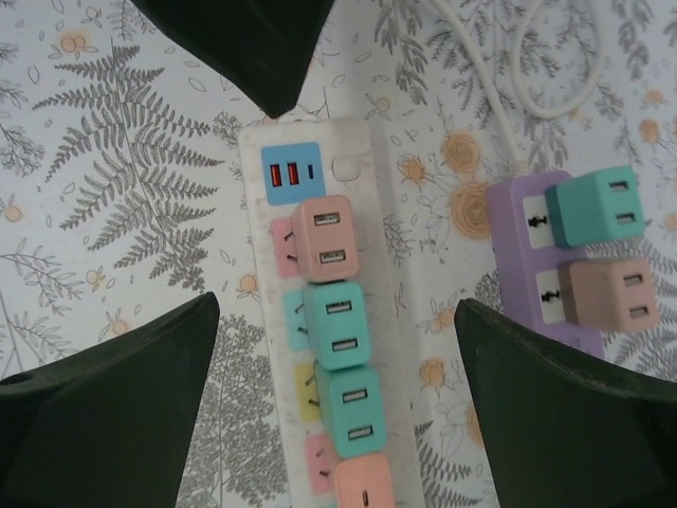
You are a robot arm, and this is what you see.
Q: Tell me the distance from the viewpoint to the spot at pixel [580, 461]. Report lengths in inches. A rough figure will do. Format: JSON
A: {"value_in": 3}
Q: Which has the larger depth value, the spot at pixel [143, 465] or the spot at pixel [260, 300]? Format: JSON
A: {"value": "spot at pixel [260, 300]"}
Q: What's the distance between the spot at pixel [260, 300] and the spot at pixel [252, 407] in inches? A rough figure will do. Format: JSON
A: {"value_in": 3}
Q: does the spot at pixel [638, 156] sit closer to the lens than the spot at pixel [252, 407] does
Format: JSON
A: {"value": false}
